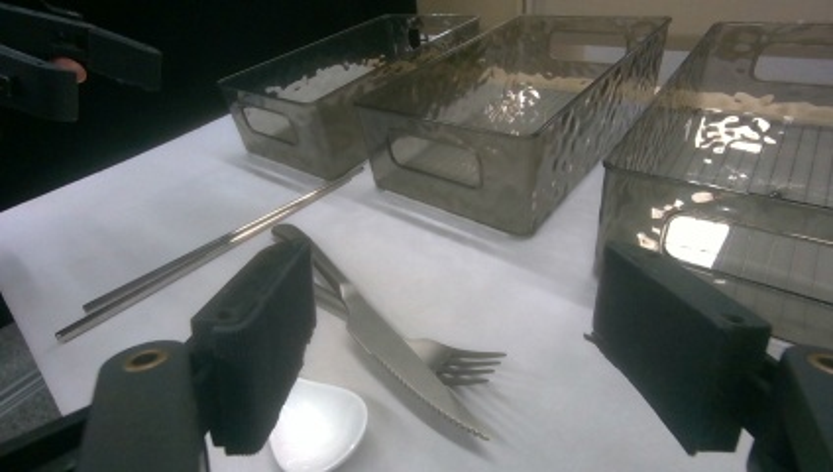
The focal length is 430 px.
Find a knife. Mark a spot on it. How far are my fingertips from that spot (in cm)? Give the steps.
Where the fingertips would meet: at (449, 261), depth ≈ 11.2 cm
Knife: at (374, 335), depth ≈ 23.7 cm
Forward = object depth - fingertip depth = 23.7 - 11.2 = 12.5 cm
Right of the fingertips ≈ -3.2 cm
Down from the fingertips ≈ 4.8 cm
Straight-line distance = √(forward² + right² + down²) = √(12.5² + (-3.2)² + 4.8²) = 13.8 cm
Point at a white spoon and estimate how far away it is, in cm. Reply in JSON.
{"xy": [323, 421], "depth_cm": 20.8}
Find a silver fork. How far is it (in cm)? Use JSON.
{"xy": [460, 366], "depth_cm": 22.0}
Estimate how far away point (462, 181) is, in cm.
29.6
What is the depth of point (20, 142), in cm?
62.0
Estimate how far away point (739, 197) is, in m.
0.177
